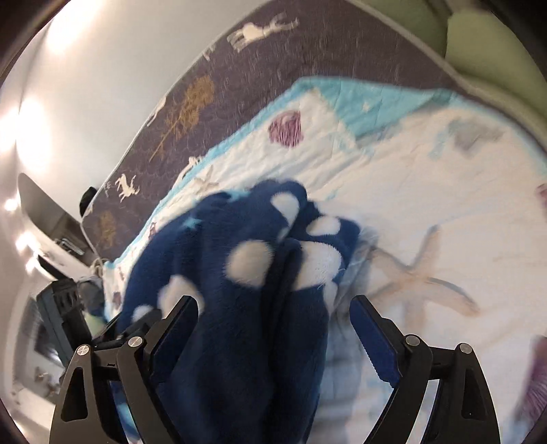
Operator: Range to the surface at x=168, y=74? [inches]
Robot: 24.8 inches
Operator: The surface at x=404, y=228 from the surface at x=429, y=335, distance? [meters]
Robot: 0.096 meters
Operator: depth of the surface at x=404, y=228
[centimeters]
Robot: 16.2 centimeters
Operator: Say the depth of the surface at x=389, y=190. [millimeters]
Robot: 196 millimeters
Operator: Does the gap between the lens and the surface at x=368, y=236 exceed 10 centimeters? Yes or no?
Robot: Yes
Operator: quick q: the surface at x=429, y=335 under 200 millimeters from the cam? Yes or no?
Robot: Yes
